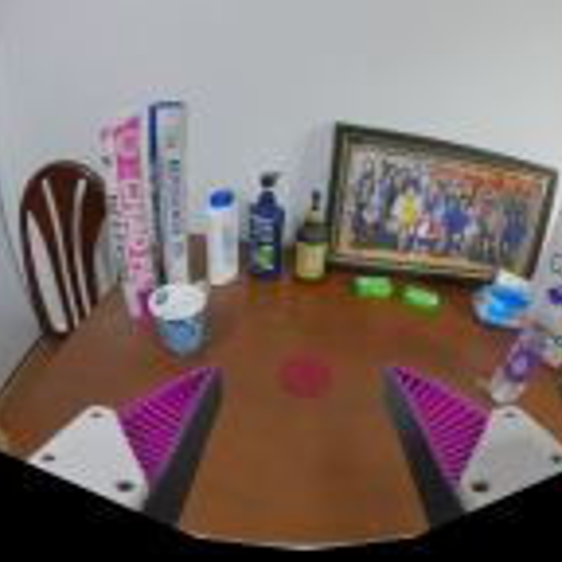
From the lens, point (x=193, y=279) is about 76.7 centimeters away.
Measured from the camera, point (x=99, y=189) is 78.9 centimeters away.
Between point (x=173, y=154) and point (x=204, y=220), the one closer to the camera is point (x=173, y=154).
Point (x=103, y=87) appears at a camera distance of 71.8 centimeters.
